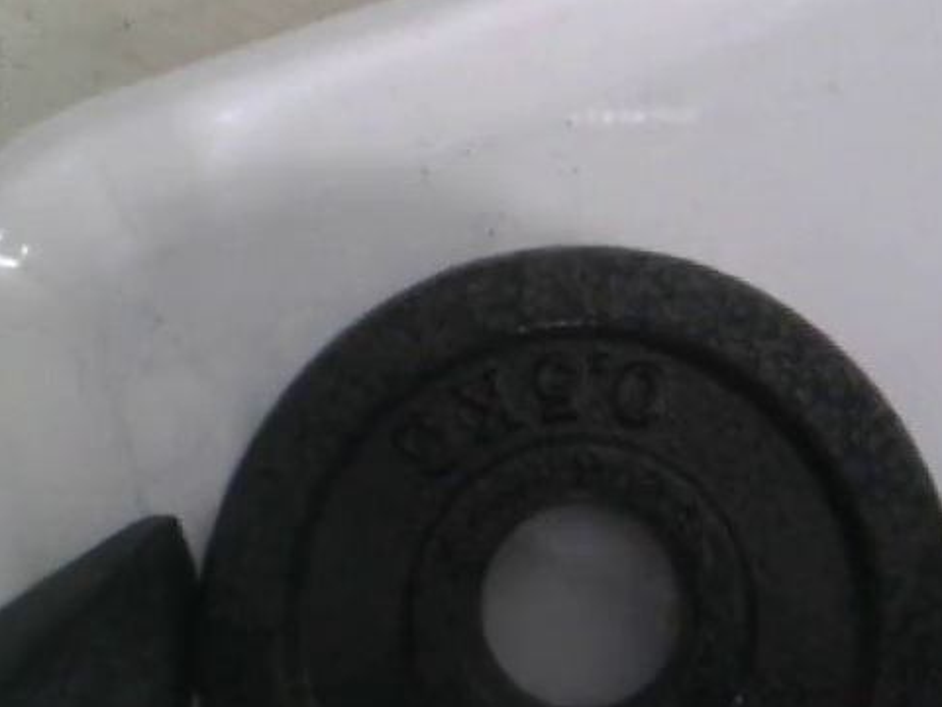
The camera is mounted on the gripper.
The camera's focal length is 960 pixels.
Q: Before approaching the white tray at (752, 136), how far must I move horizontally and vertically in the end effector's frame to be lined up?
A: The in-plane displacement from the gripper axis to the white tray at (752, 136) amounts to 21 mm to the right and 52 mm up.
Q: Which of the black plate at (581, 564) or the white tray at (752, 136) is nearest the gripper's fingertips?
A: Of the black plate at (581, 564) and the white tray at (752, 136), the manipulator's fingertips sit nearer to the black plate.
